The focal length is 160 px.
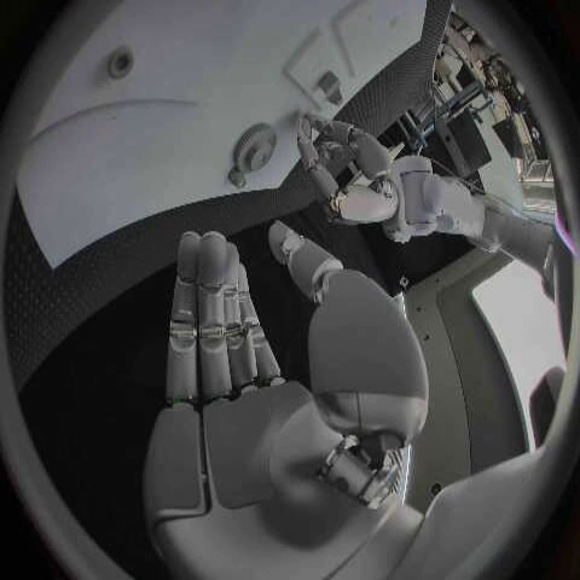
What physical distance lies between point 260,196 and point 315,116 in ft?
0.590

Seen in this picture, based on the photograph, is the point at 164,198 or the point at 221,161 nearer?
the point at 164,198

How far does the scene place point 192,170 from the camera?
0.138 meters

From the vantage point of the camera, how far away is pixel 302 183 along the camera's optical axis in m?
0.428

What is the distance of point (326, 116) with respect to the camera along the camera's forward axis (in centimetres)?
20.9

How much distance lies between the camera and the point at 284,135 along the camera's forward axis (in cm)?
19.6

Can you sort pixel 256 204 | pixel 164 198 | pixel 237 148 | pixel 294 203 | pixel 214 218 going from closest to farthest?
pixel 164 198 < pixel 237 148 < pixel 214 218 < pixel 256 204 < pixel 294 203

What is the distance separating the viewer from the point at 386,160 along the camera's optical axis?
155 millimetres

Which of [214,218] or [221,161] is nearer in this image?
[221,161]

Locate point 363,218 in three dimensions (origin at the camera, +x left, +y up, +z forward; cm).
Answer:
(-9.9, 7.3, 18.9)

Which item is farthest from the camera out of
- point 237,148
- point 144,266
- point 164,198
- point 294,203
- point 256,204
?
point 294,203

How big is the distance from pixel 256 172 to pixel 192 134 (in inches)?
5.40

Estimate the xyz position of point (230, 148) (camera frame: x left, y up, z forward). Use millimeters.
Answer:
(64, 129, 152)

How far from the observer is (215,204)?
232 mm

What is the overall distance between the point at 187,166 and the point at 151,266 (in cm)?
15.6

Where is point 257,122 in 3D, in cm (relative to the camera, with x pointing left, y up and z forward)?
(3.2, 15.0, 14.4)

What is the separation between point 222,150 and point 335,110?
0.657 ft

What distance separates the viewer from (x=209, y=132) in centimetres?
11.5

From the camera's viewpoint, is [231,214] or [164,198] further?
[231,214]

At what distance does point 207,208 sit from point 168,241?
0.072 meters

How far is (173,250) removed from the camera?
229 mm

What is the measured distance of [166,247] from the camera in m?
0.208

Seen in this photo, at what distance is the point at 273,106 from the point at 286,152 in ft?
0.358
